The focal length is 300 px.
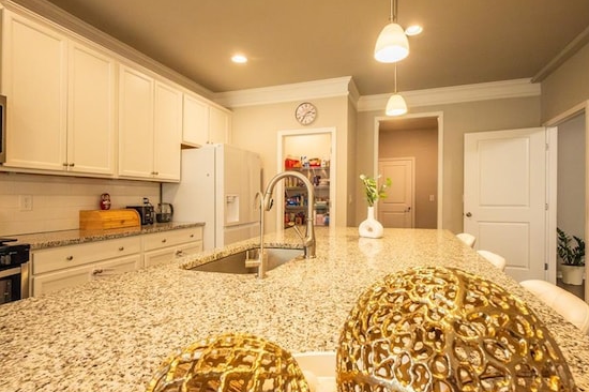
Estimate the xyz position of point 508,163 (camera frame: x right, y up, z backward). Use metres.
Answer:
(2.60, 0.40, -3.47)

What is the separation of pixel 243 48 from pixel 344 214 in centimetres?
218

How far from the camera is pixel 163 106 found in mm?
3062

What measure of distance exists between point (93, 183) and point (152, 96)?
97cm

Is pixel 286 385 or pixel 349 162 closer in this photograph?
pixel 286 385

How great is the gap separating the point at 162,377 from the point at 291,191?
13.7 ft

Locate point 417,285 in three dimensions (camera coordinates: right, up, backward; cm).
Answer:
(11, -8, -26)

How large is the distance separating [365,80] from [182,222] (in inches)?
108

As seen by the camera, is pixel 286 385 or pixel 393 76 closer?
pixel 286 385

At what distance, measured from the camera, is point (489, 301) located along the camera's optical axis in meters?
0.23

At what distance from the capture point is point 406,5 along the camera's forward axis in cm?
225

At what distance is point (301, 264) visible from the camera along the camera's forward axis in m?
1.22

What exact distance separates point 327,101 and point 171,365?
3819 millimetres

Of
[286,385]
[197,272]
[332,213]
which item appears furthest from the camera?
[332,213]

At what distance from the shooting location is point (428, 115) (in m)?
3.97

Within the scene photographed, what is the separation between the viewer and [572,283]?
360 cm

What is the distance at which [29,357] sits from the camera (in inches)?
18.7

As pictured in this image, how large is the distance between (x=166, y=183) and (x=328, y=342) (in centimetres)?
334

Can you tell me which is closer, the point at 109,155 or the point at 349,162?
the point at 109,155

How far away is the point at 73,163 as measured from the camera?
227 cm

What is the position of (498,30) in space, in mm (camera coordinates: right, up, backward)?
(1793, 1450, -2531)

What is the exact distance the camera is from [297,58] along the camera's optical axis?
3.14 m

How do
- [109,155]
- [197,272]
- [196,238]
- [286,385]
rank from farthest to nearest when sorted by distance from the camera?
[196,238], [109,155], [197,272], [286,385]
